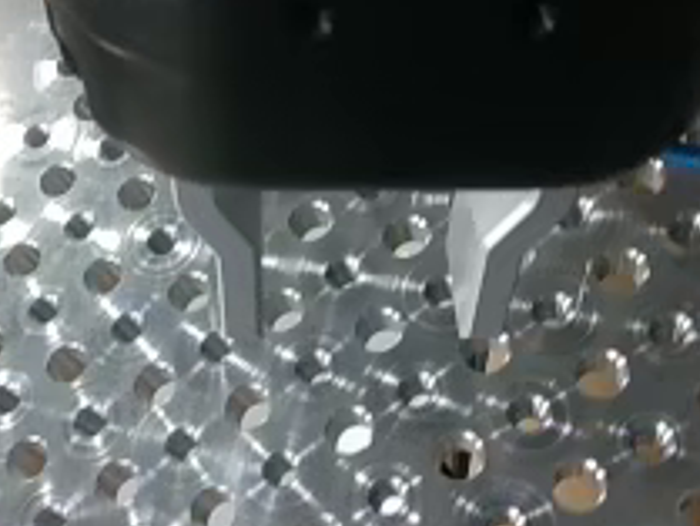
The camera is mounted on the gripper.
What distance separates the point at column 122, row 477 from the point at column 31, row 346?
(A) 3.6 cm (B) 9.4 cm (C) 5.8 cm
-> A
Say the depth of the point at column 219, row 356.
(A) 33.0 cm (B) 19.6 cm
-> B
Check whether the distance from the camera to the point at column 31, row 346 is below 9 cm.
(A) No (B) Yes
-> A
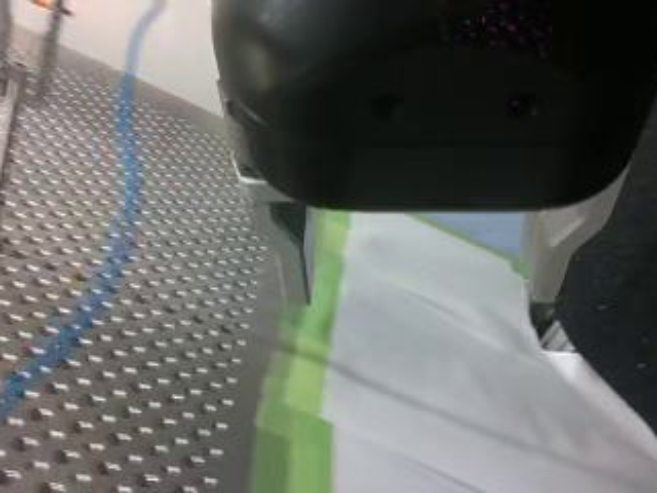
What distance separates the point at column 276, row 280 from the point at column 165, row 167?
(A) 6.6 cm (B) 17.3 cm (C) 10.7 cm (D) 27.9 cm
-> B
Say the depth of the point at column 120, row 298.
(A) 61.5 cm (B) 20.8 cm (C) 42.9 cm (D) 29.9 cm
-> C
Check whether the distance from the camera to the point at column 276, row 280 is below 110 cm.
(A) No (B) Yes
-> B
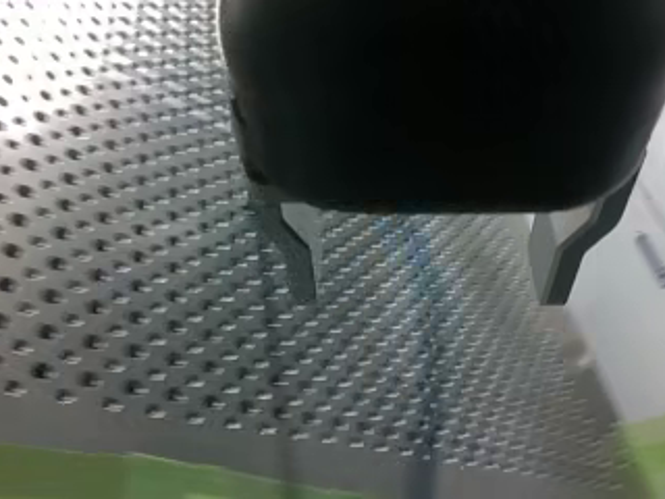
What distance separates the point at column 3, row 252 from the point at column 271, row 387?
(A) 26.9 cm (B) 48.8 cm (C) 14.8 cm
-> C
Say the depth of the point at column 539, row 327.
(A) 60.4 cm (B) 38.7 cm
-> A
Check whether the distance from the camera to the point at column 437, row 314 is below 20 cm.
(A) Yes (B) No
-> B
